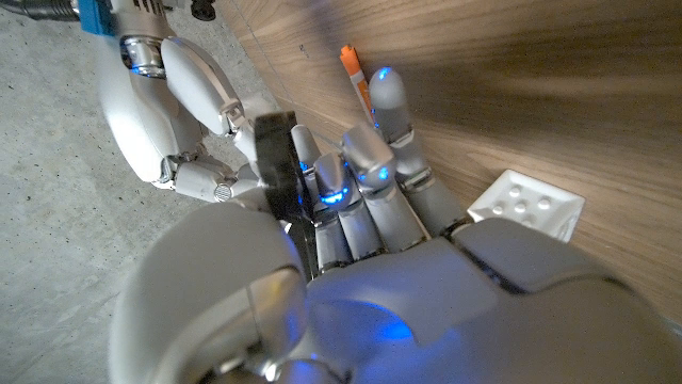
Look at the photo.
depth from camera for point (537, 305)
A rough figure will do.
5 centimetres
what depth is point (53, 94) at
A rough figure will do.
65 centimetres
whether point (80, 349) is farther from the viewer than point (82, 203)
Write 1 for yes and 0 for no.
1
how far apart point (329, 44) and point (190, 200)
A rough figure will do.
79 centimetres
